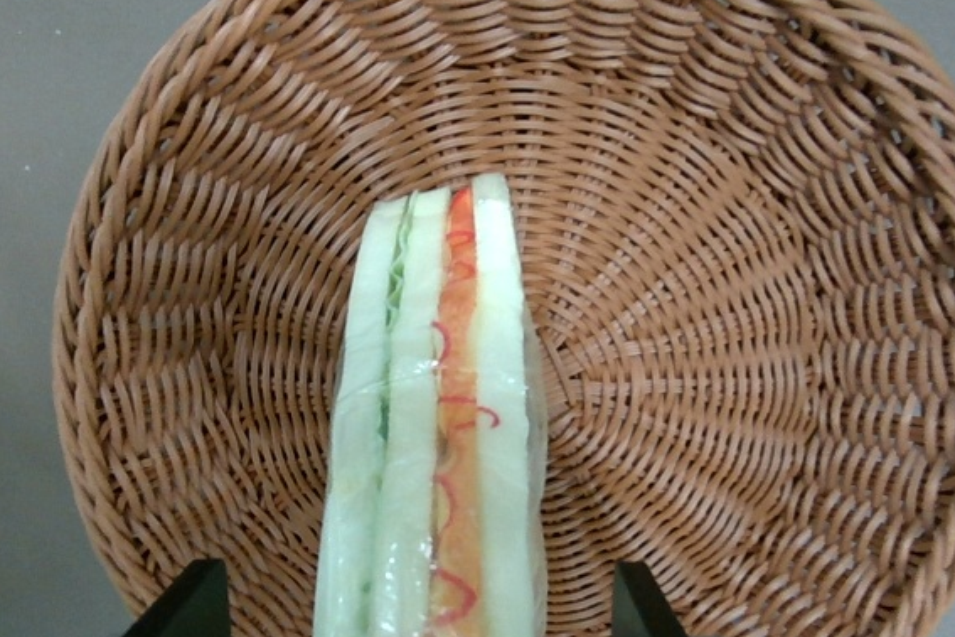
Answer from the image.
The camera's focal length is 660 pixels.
Is a leftward sweep from the image centre the one that risks meeting the basket at (740, 285)? -> no
Between the basket at (740, 285) and the image centre, which has the smaller pixel x-coordinate, the centre or the object? -> the centre
